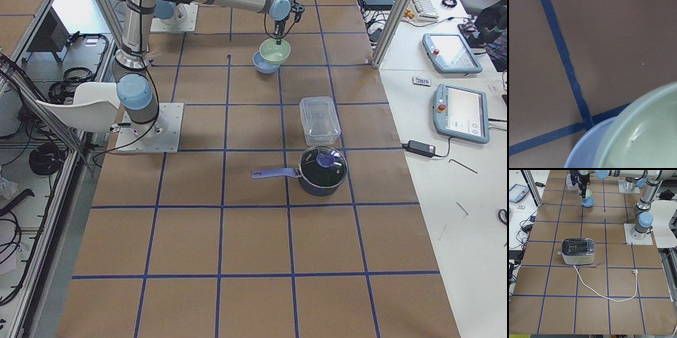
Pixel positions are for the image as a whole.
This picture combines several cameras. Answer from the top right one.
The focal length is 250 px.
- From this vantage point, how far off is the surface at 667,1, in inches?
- around 10.4 inches
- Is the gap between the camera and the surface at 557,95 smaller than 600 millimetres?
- yep
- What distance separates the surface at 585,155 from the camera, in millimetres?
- around 231 millimetres
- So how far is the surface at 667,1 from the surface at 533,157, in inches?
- around 8.4 inches
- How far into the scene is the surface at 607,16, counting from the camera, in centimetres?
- around 25.8 centimetres
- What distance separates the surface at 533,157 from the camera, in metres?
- around 0.258 metres
